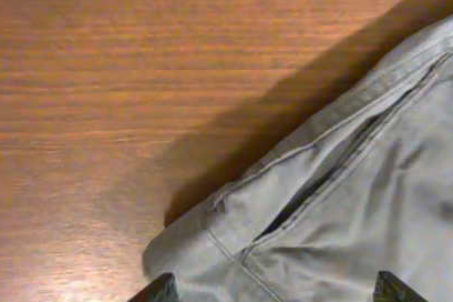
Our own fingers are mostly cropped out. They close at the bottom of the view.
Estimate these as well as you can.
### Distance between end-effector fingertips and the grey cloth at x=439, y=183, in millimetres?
158 millimetres

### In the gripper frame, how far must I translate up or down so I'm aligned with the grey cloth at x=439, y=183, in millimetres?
down 34 millimetres

